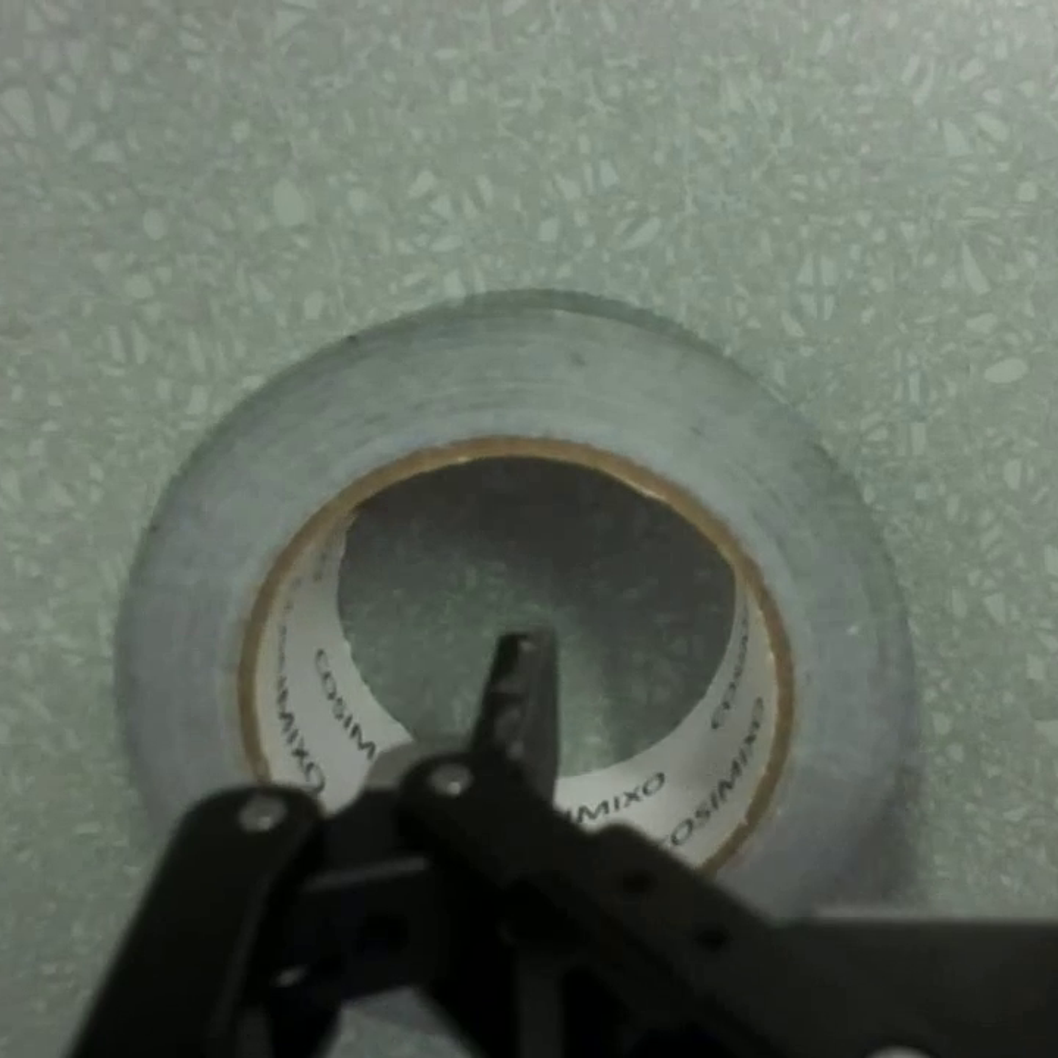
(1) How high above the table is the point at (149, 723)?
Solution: Its height is 5.0 cm.
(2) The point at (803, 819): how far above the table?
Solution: Its height is 5.1 cm.
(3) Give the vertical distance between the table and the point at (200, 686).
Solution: It's 5.0 cm up.
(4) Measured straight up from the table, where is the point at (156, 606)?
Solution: Its height is 5.0 cm.
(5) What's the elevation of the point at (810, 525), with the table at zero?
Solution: Its height is 5.1 cm.
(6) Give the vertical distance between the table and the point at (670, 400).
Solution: It's 5.1 cm up.
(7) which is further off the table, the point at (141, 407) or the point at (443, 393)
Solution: It's the point at (443, 393).
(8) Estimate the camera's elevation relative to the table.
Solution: It's 19.7 cm up.
